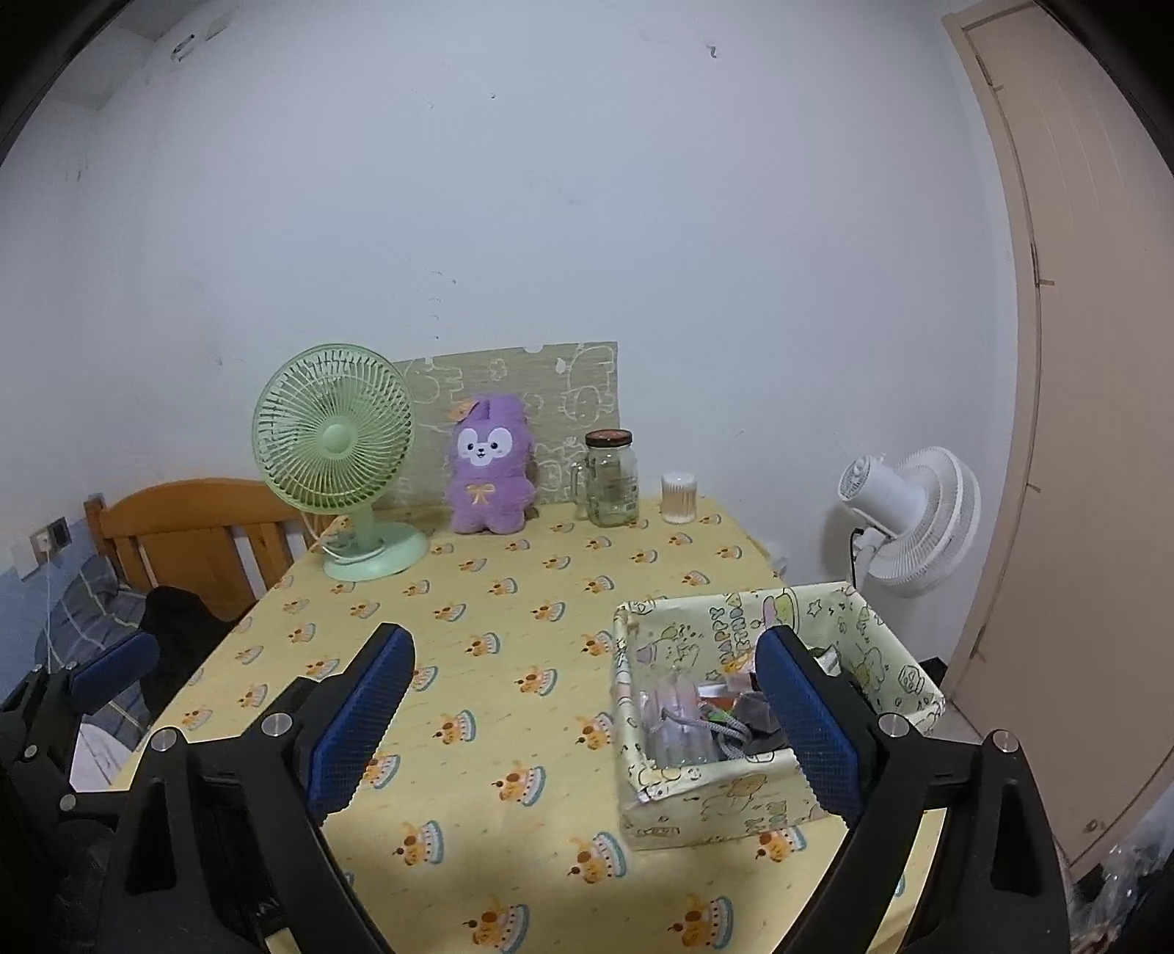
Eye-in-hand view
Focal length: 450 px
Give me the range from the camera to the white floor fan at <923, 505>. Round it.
roughly 63cm

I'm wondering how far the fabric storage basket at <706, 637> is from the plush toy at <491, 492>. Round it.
roughly 44cm

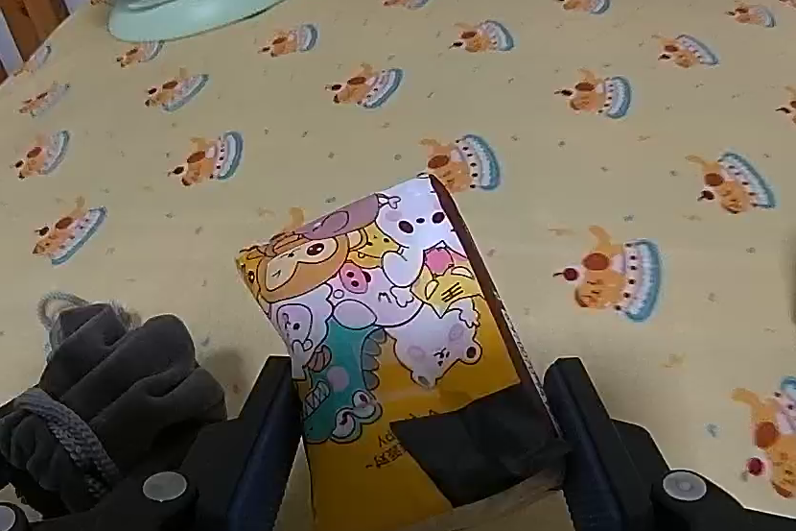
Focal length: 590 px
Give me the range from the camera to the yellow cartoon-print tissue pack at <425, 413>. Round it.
roughly 10cm

